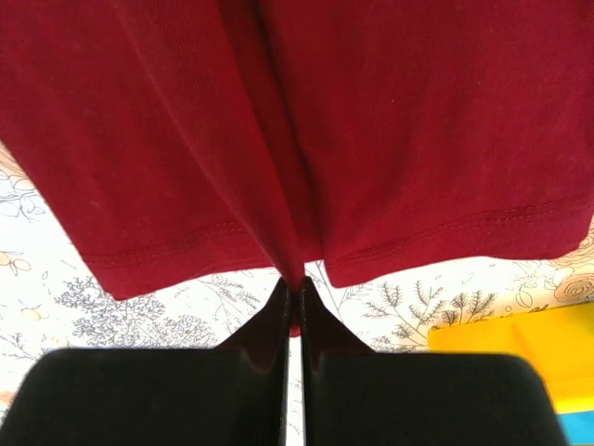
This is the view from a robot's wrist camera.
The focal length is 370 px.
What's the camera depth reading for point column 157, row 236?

~16.4 cm

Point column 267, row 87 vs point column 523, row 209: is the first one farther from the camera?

Nope

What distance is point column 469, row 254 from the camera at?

~18.0 cm

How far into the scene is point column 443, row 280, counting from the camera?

~20.6 cm

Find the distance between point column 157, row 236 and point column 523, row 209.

~16.7 cm

